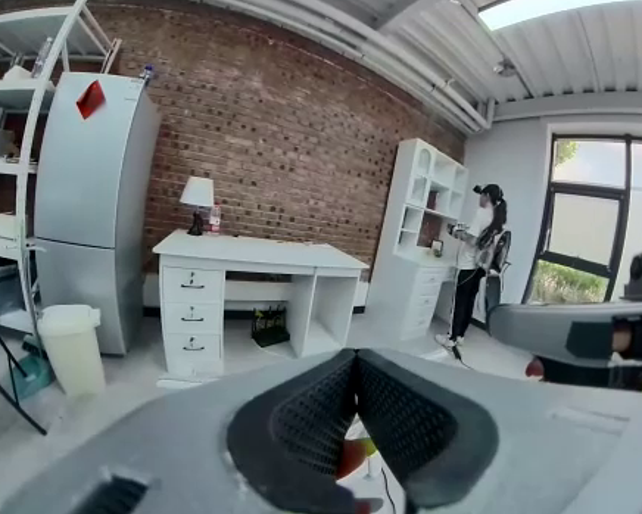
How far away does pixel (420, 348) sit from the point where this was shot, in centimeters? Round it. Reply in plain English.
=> Seen from the camera, pixel (420, 348) lies at a depth of 181 cm.
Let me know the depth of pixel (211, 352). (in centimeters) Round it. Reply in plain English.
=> From the viewpoint of this photo, pixel (211, 352) is 121 cm away.
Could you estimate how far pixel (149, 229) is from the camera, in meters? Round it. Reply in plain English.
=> Along the camera's viewing axis, pixel (149, 229) is 1.47 m out.
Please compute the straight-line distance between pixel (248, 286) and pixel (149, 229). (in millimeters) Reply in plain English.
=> Taking depth into account, pixel (248, 286) and pixel (149, 229) are 857 mm apart.
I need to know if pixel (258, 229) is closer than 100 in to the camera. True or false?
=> true
